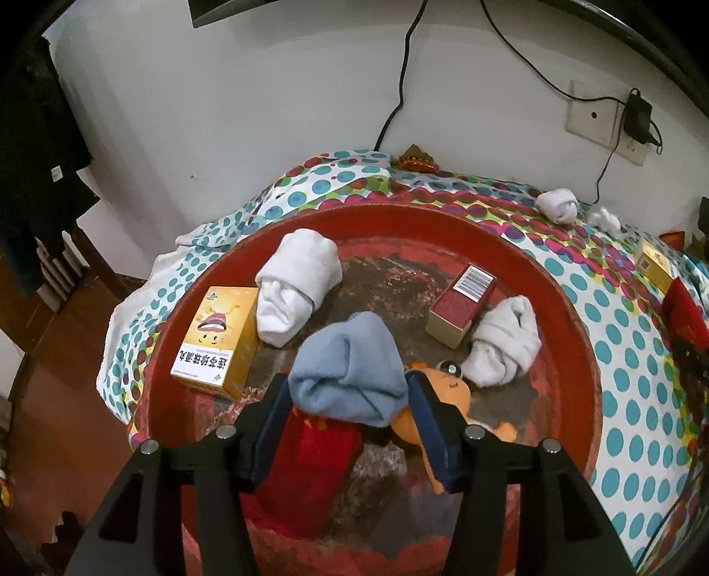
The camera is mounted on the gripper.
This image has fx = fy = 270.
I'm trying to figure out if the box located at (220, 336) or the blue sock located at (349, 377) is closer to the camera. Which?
The blue sock, by the look of it.
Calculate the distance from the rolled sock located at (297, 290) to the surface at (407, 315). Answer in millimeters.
I'd say 87 mm.
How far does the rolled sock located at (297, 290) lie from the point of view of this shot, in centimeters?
18.5 cm.
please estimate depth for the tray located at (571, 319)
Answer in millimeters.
It's roughly 150 mm from the lens.
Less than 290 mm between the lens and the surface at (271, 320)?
Yes.
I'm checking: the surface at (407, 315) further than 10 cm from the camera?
Yes.
